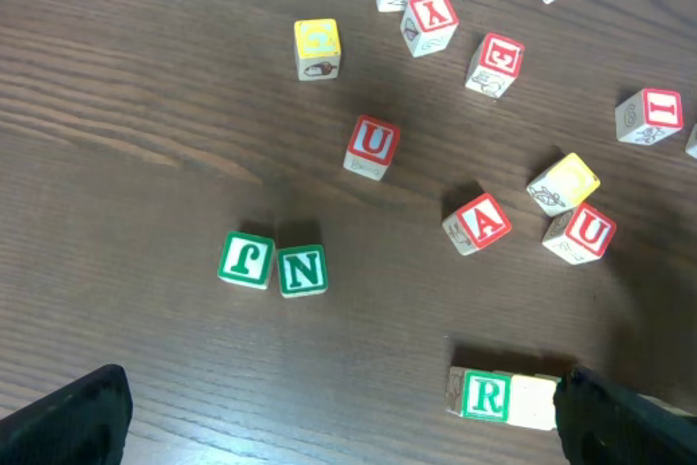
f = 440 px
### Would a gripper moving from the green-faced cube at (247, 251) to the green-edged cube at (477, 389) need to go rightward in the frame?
yes

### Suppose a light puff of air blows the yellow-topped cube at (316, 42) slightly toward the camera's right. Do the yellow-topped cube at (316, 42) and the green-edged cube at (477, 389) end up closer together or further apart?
closer together

